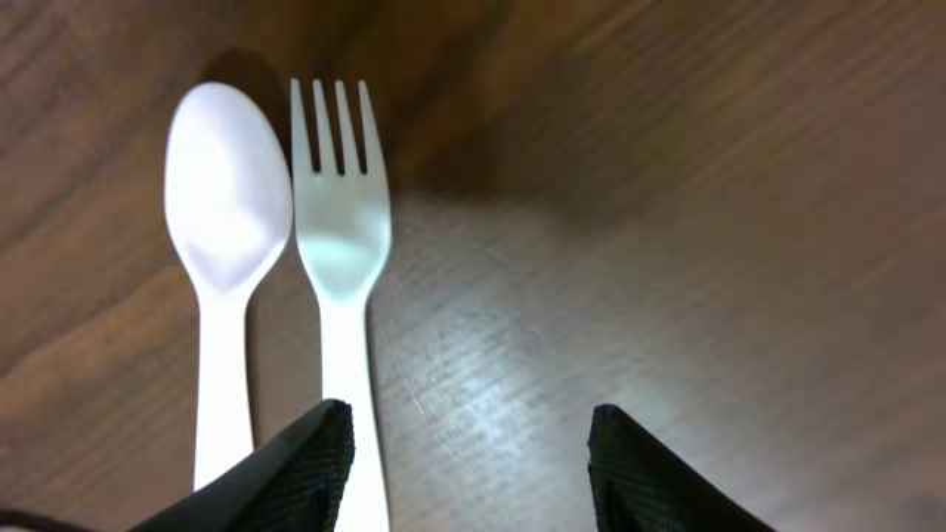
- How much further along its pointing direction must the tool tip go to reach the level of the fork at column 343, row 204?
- 5.4 cm
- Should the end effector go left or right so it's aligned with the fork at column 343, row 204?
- left
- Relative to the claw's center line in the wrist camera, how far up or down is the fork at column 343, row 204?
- 3.1 cm up
